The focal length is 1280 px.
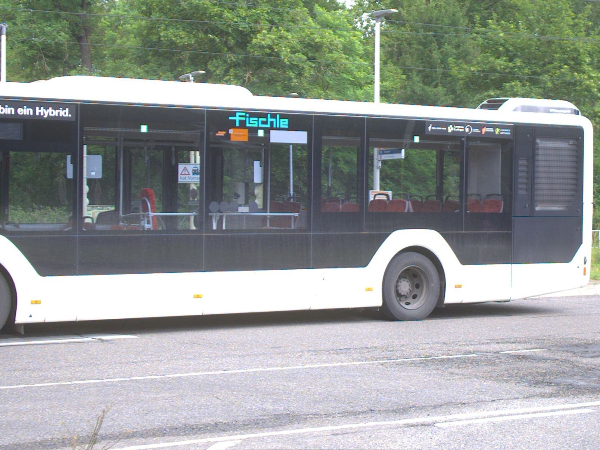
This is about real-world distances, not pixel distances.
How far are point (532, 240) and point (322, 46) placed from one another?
26688mm

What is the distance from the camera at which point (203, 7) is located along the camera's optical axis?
42319mm

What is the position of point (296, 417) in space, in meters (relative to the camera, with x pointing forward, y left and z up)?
(9.35, 0.03, -1.39)

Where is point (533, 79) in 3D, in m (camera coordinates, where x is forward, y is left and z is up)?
(53.41, -9.72, 6.03)

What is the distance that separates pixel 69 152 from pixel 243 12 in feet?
99.5

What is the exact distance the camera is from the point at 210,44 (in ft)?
146

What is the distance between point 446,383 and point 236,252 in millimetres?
4841

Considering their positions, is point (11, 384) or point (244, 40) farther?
point (244, 40)

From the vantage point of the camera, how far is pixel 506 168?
18.2 metres

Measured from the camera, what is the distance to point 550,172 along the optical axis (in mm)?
18325

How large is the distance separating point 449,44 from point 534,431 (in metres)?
59.7

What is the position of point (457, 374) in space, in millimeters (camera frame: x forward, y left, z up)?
(11962, -1465, -1387)

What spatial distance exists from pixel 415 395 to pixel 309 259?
18.8ft

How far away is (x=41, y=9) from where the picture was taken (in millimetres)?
68378

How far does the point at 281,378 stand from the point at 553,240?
778cm

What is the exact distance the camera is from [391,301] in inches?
665

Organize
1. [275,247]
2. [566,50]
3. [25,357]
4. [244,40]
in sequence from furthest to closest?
[566,50]
[244,40]
[275,247]
[25,357]

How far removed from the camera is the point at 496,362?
1293 centimetres

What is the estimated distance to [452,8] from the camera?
2667 inches

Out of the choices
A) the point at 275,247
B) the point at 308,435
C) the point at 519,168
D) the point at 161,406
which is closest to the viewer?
the point at 308,435

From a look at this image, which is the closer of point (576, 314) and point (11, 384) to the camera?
point (11, 384)

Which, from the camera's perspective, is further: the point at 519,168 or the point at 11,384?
the point at 519,168

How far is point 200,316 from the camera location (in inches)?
606
